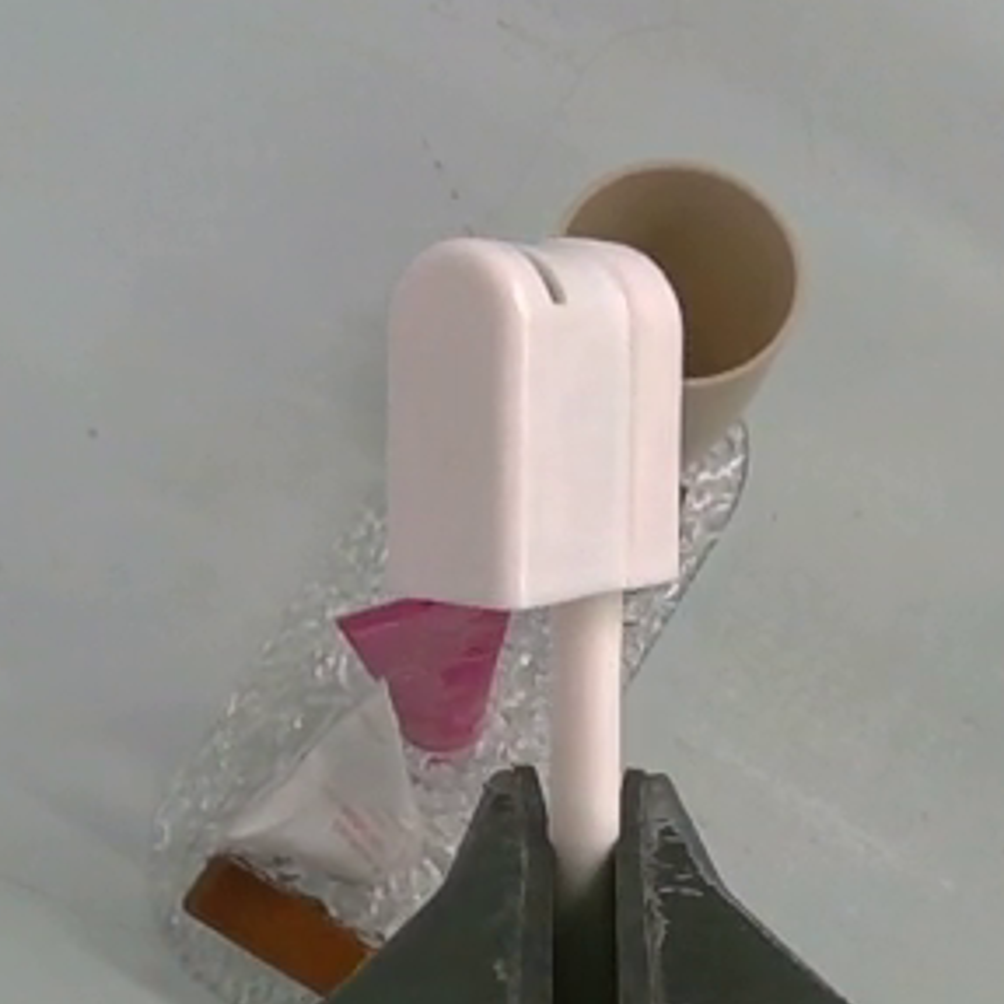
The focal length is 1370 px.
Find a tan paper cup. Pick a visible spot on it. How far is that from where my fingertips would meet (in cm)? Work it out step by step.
Where the fingertips would meet: pixel (603, 821), depth ~ 14.9 cm
Tan paper cup: pixel (690, 218), depth ~ 44.4 cm
Ahead = object depth - fingertip depth = 44.4 - 14.9 = 29.5 cm
Right of the fingertips ~ 2.5 cm
Down from the fingertips ~ -16.1 cm
Straight-line distance = sqrt(ahead**2 + right**2 + down**2) = sqrt(29.5**2 + 2.5**2 + (-16.1)**2) = 33.7 cm
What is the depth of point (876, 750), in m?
0.499
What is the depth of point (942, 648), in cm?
51.3
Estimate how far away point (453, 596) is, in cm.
11.0
